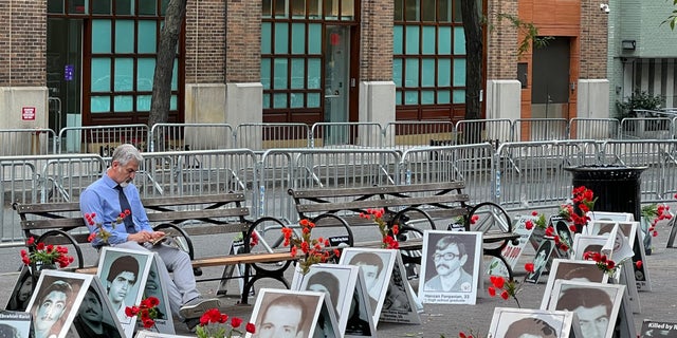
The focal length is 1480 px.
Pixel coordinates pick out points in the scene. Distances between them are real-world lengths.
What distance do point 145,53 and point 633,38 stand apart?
52.6 feet

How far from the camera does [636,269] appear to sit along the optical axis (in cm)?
1362

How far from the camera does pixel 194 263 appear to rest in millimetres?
11750

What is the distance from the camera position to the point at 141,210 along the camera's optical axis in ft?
39.4

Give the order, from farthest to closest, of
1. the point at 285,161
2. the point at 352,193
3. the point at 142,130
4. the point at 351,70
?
the point at 351,70
the point at 142,130
the point at 285,161
the point at 352,193

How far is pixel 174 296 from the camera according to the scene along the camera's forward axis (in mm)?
11141

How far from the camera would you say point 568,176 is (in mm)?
19844

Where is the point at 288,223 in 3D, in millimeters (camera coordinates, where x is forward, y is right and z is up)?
(17156, -581, -630)

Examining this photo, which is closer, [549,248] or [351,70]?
[549,248]

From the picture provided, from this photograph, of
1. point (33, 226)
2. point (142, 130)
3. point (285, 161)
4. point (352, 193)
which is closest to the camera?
point (33, 226)

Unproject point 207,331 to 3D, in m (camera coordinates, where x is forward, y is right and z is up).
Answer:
(8.54, -0.75, -0.93)

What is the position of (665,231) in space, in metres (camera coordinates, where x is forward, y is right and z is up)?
(18.88, 4.16, -0.80)

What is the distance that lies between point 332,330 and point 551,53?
1213 inches

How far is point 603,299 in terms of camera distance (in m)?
9.52

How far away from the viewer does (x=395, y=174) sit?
1812cm

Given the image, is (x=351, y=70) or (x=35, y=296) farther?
(x=351, y=70)

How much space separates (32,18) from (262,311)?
19.3m

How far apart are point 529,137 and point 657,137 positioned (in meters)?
3.00

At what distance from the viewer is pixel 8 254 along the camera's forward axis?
16.2m

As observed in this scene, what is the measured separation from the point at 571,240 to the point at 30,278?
5.32 metres

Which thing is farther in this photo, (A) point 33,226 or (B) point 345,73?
(B) point 345,73

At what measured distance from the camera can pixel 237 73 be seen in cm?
3112

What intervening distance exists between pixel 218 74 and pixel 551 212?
12239 mm
